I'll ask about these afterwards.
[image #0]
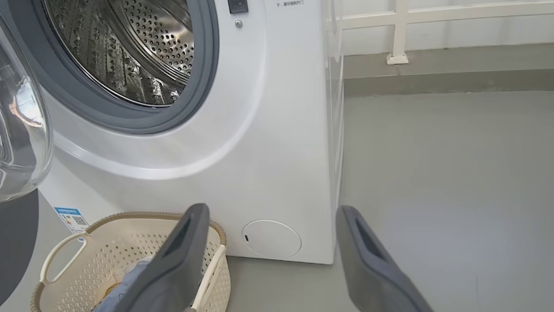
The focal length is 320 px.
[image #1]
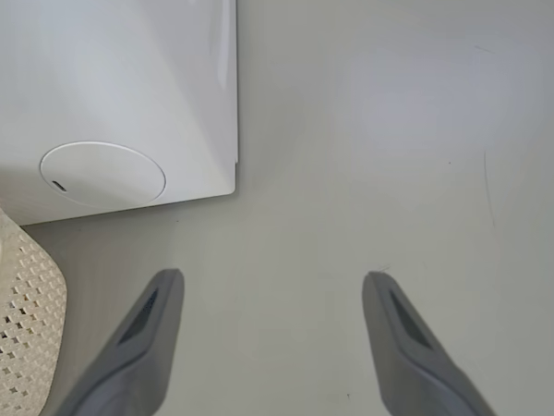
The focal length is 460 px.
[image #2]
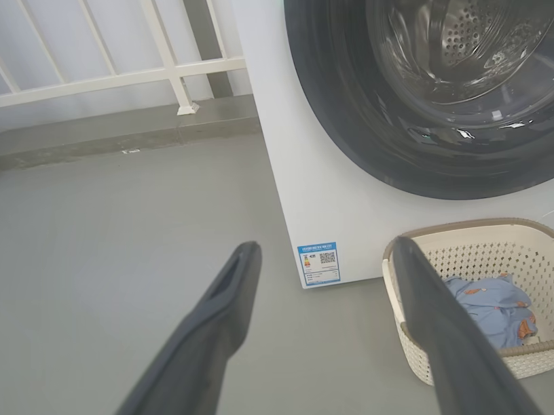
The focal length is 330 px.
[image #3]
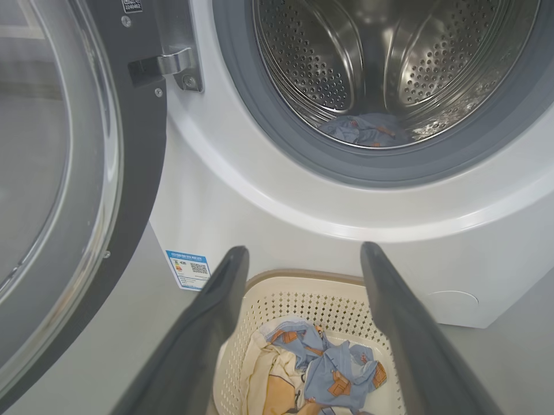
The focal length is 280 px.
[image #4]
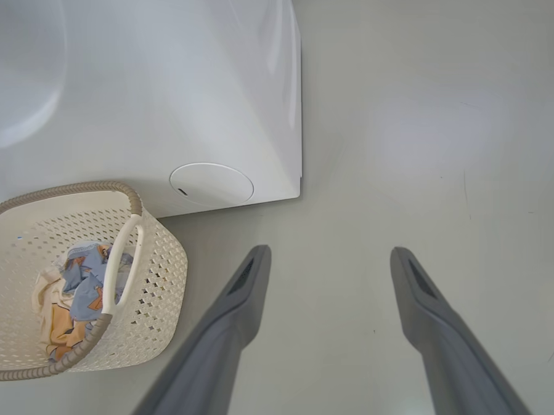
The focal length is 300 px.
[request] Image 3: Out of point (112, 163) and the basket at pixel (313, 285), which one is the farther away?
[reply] the basket at pixel (313, 285)
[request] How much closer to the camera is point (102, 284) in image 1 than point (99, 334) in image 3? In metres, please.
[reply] 0.071 metres
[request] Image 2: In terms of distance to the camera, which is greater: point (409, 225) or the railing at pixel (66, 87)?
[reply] the railing at pixel (66, 87)
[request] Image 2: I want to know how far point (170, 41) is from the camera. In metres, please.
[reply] 1.139 metres
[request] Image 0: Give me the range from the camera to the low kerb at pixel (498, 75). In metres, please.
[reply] 1.049 metres
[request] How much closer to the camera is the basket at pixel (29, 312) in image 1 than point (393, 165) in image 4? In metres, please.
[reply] 0.081 metres
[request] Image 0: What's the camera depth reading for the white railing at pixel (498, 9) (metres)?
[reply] 1.057 metres
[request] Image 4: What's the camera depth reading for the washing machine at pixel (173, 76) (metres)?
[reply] 0.272 metres
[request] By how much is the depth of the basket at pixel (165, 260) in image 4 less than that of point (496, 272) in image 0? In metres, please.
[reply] 0.144 metres
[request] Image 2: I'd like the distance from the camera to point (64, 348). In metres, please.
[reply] 0.692 metres
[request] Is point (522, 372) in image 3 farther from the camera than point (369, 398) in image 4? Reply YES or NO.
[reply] YES
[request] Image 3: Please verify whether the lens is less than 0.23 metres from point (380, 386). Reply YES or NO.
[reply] NO
